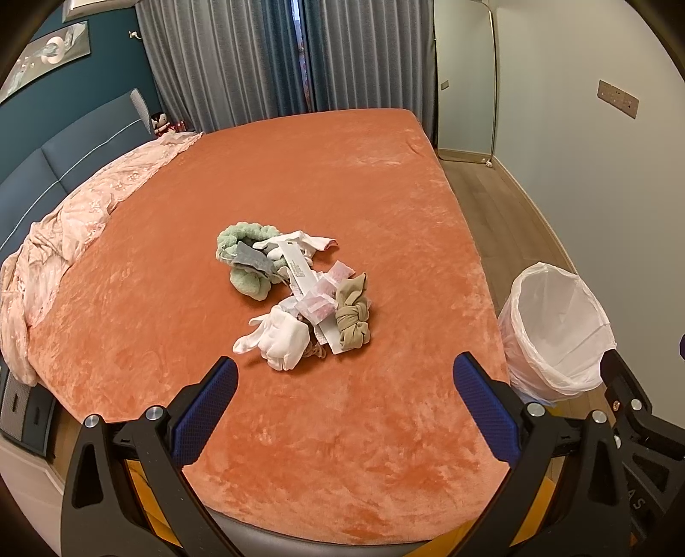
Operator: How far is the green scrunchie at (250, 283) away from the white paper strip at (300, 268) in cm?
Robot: 9.1 cm
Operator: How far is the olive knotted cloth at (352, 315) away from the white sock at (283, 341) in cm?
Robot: 10.4 cm
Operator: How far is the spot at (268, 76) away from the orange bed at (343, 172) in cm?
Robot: 156.2 cm
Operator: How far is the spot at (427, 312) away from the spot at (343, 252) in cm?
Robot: 20.6 cm
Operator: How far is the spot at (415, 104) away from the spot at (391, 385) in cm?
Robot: 201.6 cm
